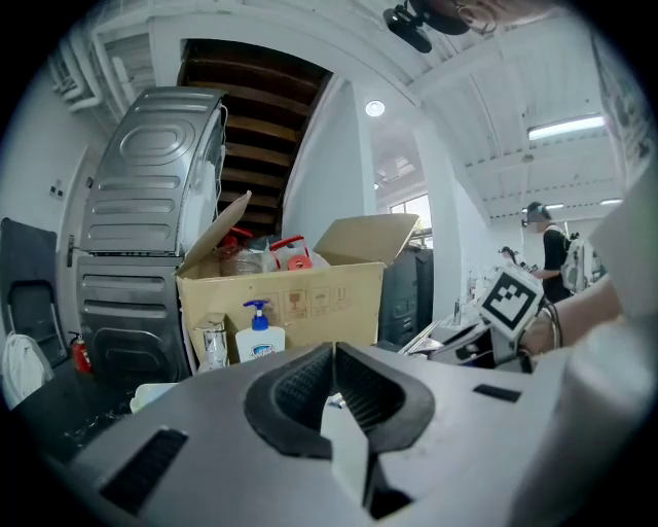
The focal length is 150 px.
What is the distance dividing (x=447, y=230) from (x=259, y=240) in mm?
1545

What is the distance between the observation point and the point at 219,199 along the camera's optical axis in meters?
1.525

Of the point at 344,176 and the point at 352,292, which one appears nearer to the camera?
the point at 352,292

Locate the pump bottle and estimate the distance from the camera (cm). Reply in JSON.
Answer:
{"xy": [259, 335], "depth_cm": 24.9}

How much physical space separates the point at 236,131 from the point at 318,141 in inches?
31.36

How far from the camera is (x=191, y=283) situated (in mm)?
240

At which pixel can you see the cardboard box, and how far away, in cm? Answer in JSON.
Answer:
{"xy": [299, 300], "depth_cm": 33.6}

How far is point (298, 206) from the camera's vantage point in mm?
1705

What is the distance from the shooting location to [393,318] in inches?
39.20

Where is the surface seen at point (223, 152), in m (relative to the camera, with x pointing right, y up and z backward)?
(-0.754, 0.783, -0.829)

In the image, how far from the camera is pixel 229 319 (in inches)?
10.72

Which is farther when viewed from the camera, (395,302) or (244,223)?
(244,223)

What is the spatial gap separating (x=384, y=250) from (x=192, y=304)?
0.552 m

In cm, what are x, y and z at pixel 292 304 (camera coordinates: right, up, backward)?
(-8.3, -9.0, -32.9)

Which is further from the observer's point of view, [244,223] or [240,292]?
[244,223]

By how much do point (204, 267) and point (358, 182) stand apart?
2.818 feet

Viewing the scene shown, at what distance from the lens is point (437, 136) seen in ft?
3.500

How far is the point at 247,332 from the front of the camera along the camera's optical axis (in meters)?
0.245

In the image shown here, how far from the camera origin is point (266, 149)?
4.444 feet
